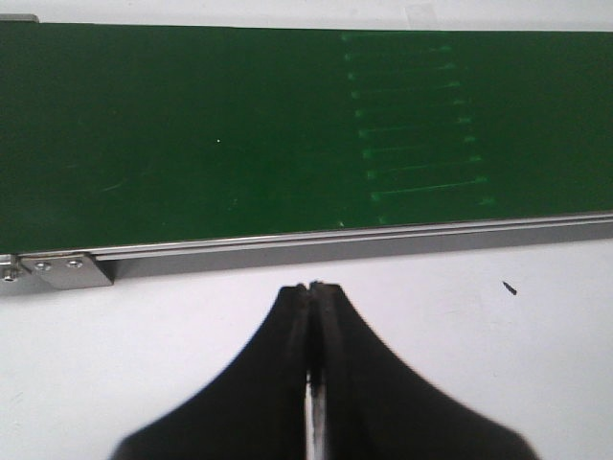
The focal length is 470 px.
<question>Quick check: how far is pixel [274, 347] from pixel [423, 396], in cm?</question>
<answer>About 3 centimetres.</answer>
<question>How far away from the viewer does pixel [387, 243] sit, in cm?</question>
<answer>About 35 centimetres.</answer>
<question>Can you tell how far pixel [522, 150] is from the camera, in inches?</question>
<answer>About 12 inches.</answer>
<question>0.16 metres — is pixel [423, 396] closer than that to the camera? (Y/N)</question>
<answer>Y.</answer>
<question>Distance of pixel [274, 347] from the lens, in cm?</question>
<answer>About 8 centimetres.</answer>
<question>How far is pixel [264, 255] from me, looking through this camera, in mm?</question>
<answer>About 335 millimetres.</answer>
